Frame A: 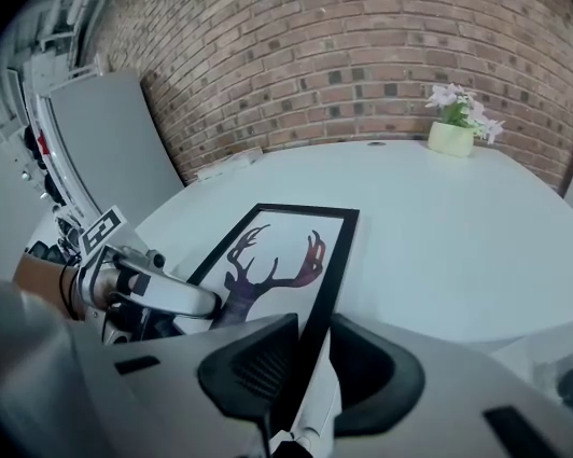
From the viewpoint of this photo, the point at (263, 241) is 19 centimetres away.
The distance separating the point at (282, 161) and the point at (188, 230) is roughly 34 centimetres.
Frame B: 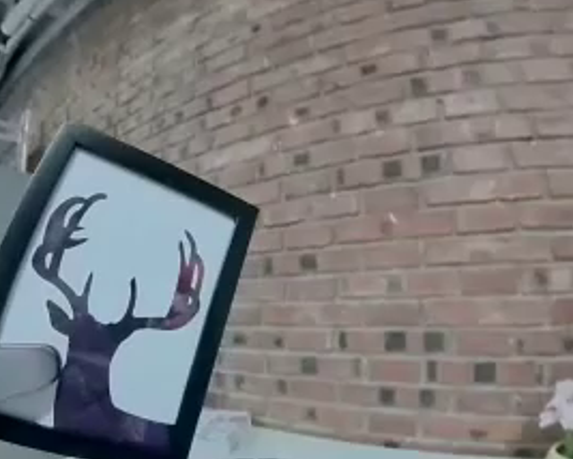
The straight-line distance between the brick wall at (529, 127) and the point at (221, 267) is 69 centimetres.
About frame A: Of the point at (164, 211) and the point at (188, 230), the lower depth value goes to the point at (188, 230).
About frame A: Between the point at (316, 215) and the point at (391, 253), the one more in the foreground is the point at (391, 253).
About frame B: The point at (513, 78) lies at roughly 60 centimetres from the camera.
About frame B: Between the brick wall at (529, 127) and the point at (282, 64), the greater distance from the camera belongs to the point at (282, 64).
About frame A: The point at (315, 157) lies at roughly 45 centimetres from the camera.
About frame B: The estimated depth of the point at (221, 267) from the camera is 20 centimetres.
